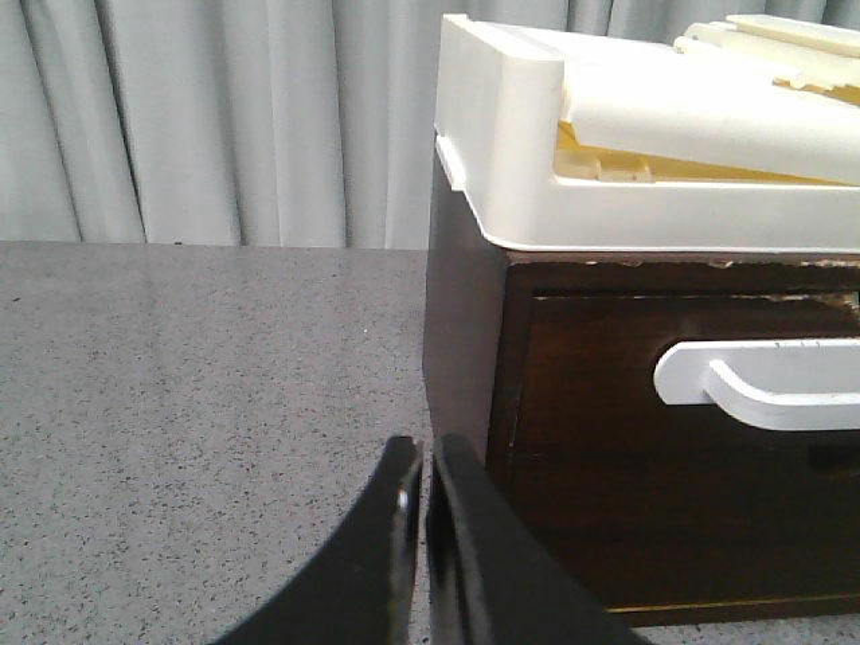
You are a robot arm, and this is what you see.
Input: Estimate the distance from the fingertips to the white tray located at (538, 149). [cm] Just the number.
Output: 15.9
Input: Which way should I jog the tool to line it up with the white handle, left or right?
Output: right
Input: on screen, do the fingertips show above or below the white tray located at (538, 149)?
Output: below
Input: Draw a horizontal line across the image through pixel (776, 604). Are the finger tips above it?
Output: yes
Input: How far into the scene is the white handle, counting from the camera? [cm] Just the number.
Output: 27.3
